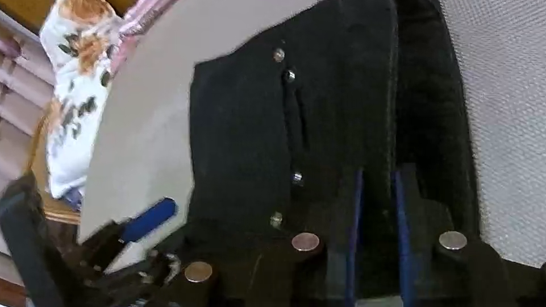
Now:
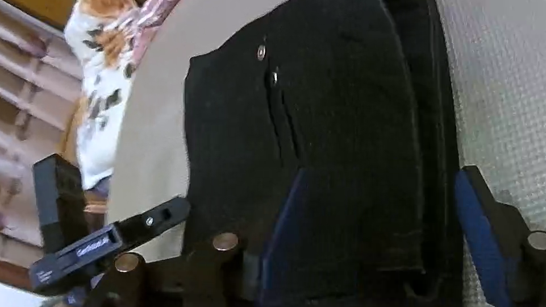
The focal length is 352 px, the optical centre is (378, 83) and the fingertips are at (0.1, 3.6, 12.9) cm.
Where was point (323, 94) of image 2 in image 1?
[339, 99]
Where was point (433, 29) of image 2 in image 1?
[446, 40]
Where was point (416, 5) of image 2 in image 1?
[431, 19]
